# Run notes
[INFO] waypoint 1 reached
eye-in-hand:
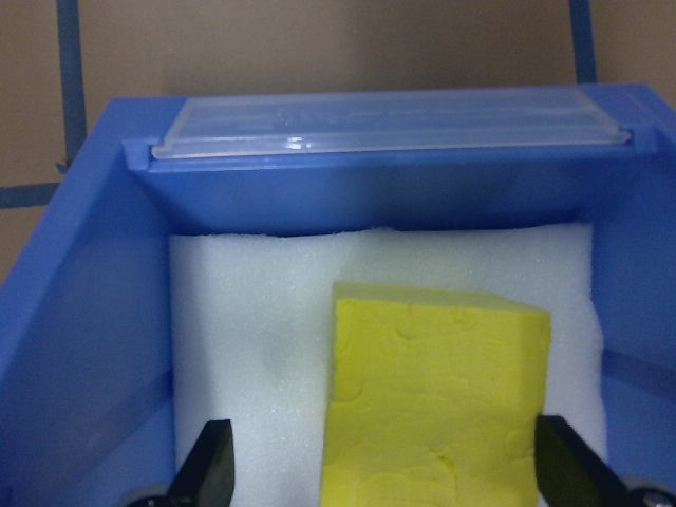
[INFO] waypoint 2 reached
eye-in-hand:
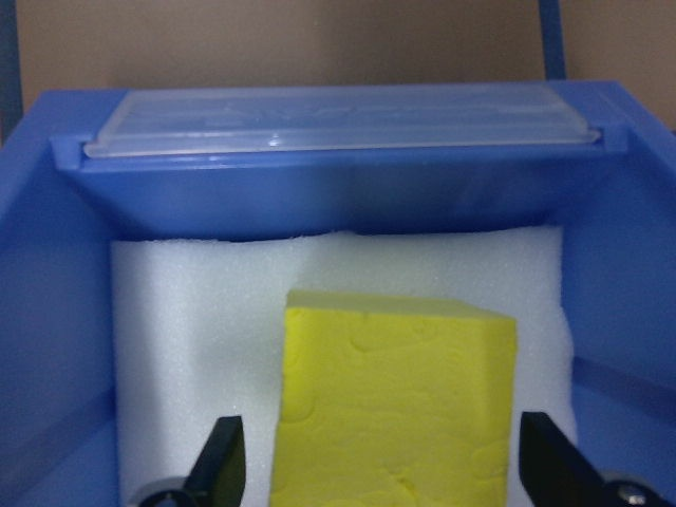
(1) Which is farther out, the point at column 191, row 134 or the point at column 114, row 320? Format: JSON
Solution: {"value": "point at column 114, row 320"}
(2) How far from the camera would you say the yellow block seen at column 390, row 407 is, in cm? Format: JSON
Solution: {"value_cm": 13.6}
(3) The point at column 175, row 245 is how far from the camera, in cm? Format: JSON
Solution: {"value_cm": 18.4}
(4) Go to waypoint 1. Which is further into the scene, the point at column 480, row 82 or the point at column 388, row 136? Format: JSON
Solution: {"value": "point at column 480, row 82"}
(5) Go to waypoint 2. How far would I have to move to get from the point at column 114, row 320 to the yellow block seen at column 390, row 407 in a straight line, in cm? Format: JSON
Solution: {"value_cm": 10.9}
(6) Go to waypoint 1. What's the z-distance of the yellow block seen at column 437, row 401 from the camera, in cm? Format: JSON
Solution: {"value_cm": 14.3}
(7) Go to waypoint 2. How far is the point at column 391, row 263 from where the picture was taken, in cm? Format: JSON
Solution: {"value_cm": 18.9}
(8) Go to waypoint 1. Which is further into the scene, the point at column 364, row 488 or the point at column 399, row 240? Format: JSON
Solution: {"value": "point at column 399, row 240"}
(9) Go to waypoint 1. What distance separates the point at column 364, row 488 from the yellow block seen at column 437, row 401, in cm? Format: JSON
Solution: {"value_cm": 3.3}
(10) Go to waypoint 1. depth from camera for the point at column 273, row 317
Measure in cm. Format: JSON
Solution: {"value_cm": 19.5}
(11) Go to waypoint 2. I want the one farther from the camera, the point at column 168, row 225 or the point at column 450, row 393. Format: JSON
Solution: {"value": "point at column 168, row 225"}
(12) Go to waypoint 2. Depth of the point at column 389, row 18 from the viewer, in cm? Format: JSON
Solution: {"value_cm": 21.8}
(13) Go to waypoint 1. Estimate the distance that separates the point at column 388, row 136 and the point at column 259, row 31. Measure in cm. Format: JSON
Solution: {"value_cm": 10.6}
